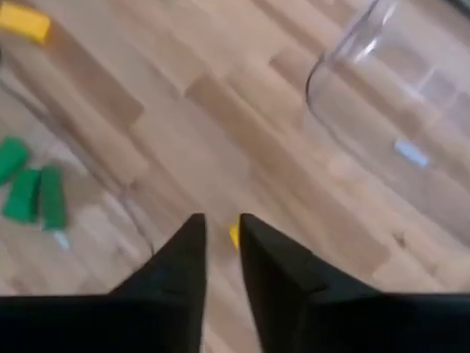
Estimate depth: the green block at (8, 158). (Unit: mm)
Depth: 392mm.
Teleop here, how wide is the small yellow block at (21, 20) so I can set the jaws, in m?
It's about 0.033m across.
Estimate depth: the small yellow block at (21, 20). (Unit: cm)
Estimated at 40.7cm.
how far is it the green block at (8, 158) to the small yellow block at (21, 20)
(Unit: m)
Around 0.171m, point to point.
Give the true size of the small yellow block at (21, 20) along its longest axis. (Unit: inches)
That's around 2.6in.
